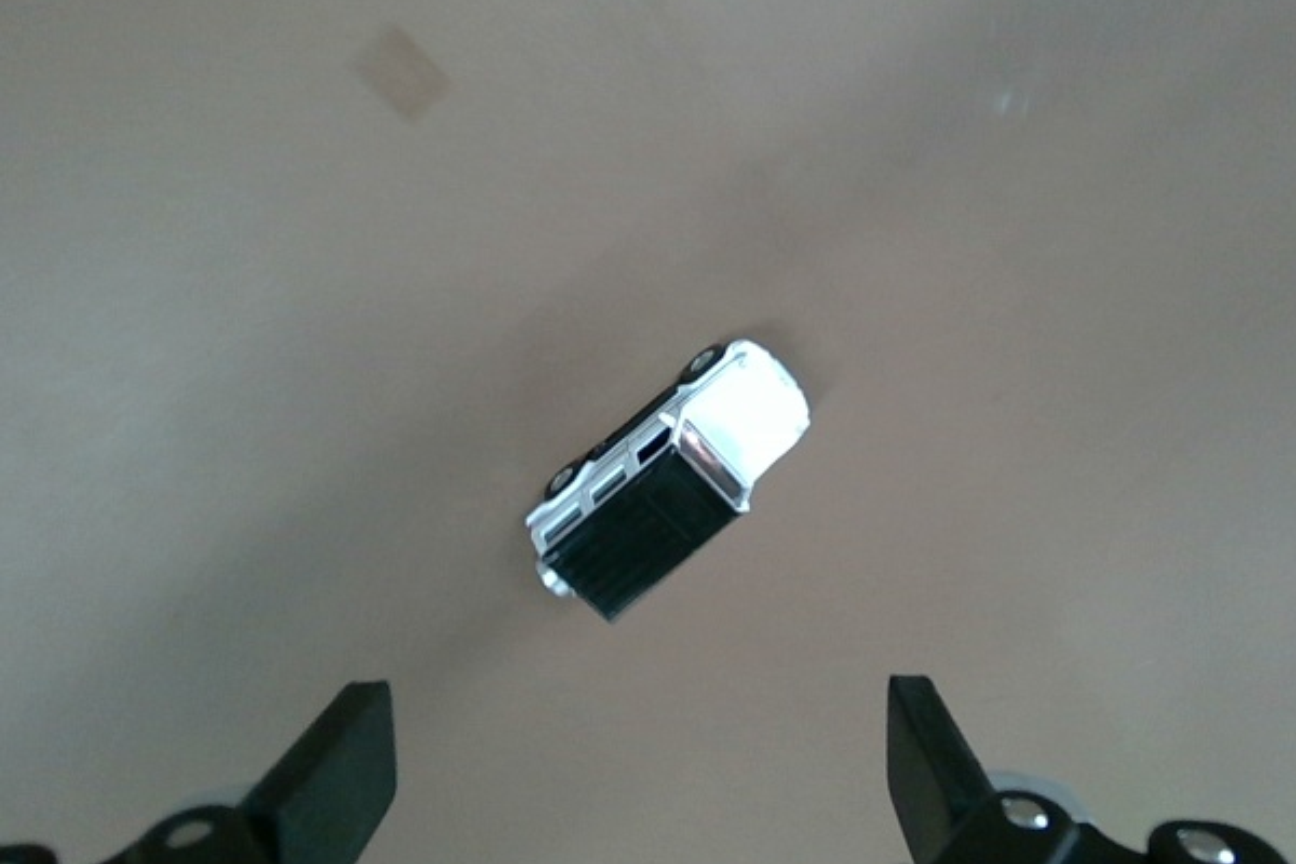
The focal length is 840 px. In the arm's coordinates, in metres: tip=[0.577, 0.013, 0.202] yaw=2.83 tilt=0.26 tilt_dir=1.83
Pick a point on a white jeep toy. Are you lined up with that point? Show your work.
White jeep toy: pixel (670, 482)
Spot straight below the gripper: (601, 377)
Gap right in the image ≈ 0.024 m
Gap up in the image ≈ -0.031 m
Image right, in the arm's axes = (cos(yaw), sin(yaw)) = (cos(2.83), sin(2.83)) = (-0.952, 0.307)
Image up, in the arm's axes = (-sin(yaw), cos(yaw)) = (-0.307, -0.952)
Move = gap right × image right + gap up × image up = 0.024 × (-0.952, 0.307) + (-0.031) × (-0.307, -0.952) = (-0.013, 0.037) m
New position = tip + move = (0.577, 0.013) + (-0.013, 0.037) = (0.564, 0.050) m
Length of the move = √((-0.013)² + 0.037²) = 0.039 m
Lined up (within 0.02 m)? 0.039 ≥ 0.02, so no
